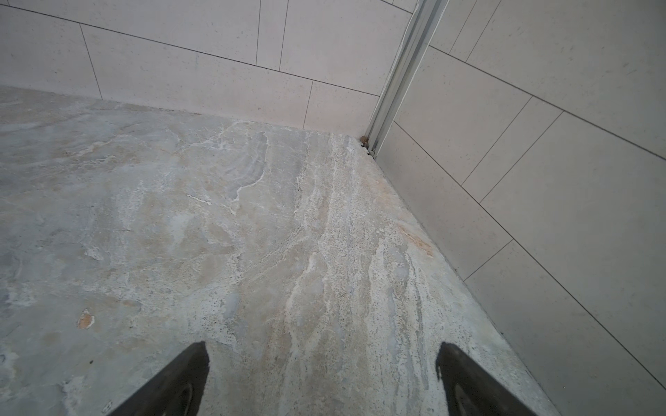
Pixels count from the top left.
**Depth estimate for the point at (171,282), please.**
18.1 cm

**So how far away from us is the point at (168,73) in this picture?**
34.8 cm

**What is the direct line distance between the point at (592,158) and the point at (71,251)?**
45.2 cm

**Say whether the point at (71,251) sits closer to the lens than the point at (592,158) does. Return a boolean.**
True

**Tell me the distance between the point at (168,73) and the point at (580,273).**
55.7 cm

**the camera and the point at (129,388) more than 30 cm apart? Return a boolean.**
False

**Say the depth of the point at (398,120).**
45.0 cm

